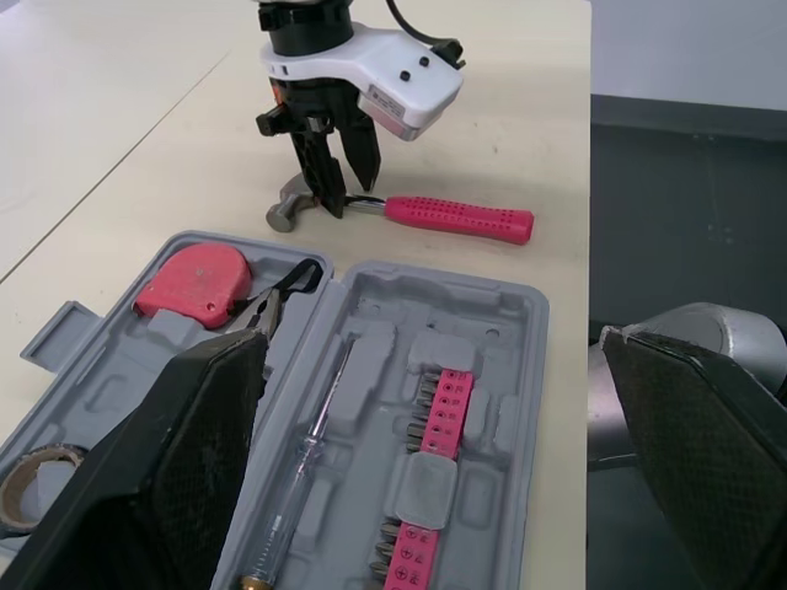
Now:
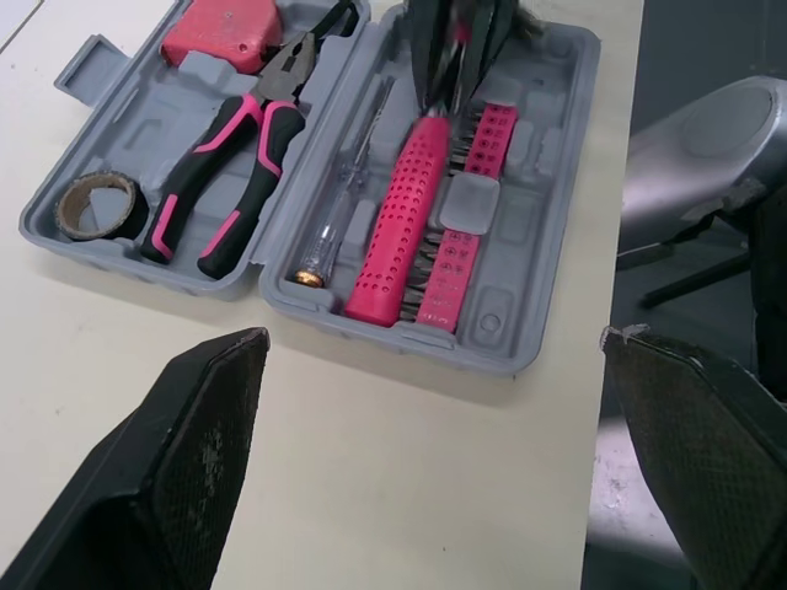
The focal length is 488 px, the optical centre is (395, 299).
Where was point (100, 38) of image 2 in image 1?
[74, 304]
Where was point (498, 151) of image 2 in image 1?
[455, 424]
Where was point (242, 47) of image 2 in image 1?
[210, 305]
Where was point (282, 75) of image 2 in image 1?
[248, 330]
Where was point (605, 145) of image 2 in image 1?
[563, 405]
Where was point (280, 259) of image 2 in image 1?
[229, 560]
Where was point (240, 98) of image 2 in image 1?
hidden
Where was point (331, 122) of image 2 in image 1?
[289, 392]
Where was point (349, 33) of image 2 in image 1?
[313, 289]
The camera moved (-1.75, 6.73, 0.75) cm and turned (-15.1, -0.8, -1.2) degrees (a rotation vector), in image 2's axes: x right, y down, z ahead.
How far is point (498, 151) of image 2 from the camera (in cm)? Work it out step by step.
Same point in image 1: (455, 424)
Lens distortion: small
Corrected for the turn = (455, 424) rotated by (15.1, 0.8, 1.2) degrees = (459, 294)
Parallax in y = 294 - 151 = 143 px
Pixels from centre = 294 - 299 = -5 px
Depth = (focal length * move down - pixels from centre * move ahead) / parallax = (488 * 6.73 - (-5) * 0.75) / 143 = (3284.24 - (-3.75)) / 143 = 3287.99 / 143 = 23.0 cm
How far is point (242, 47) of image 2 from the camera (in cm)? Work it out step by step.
Same point in image 1: (210, 305)
Lens distortion: small
Corrected for the turn = (210, 305) rotated by (15.1, 0.8, 1.2) degrees = (213, 170)
Parallax in y = 170 - 47 = 123 px
Pixels from centre = 170 - 299 = -129 px
Depth = (focal length * move down - pixels from centre * move ahead) / parallax = (488 * 6.73 - (-129) * 0.75) / 123 = (3284.24 - (-96.75)) / 123 = 3380.99 / 123 = 27.5 cm
